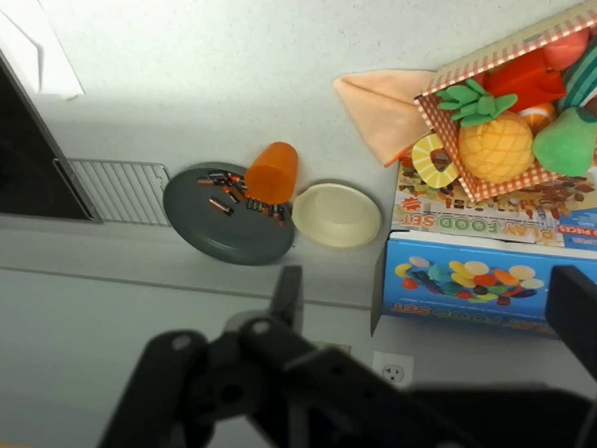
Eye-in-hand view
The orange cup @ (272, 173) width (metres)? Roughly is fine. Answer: 0.10 metres.
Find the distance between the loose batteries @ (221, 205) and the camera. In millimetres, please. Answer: 850 millimetres.
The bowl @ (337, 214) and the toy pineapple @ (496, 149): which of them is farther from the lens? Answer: The bowl.
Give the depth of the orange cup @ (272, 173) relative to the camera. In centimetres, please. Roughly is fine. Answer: 69 centimetres.
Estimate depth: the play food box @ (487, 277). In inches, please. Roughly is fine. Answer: 24 inches.
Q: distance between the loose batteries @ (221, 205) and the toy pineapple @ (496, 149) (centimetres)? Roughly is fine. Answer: 51 centimetres.
